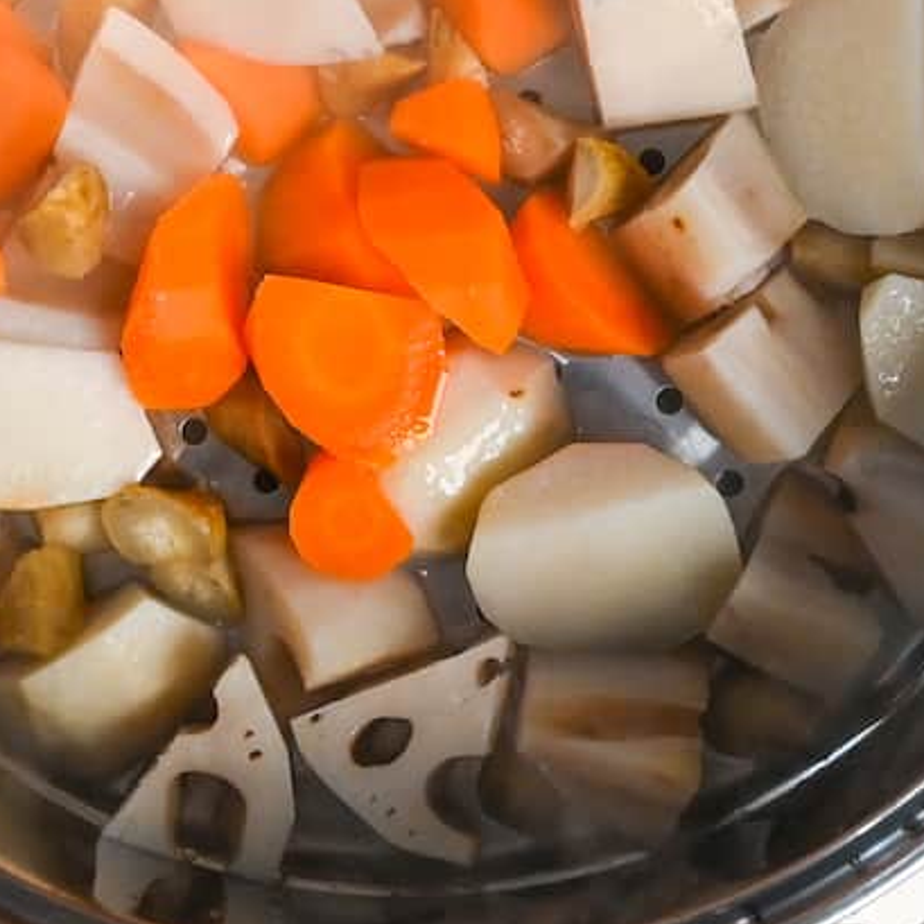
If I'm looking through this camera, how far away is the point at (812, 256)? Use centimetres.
approx. 48.4 cm
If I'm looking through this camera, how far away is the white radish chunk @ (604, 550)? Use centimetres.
approx. 47.6 cm
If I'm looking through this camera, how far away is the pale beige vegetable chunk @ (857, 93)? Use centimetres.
approx. 47.6 cm
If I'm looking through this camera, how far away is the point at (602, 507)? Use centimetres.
approx. 47.5 cm
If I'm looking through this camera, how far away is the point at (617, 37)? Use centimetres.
approx. 47.4 cm
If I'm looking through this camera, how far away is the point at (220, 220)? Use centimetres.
approx. 47.9 cm
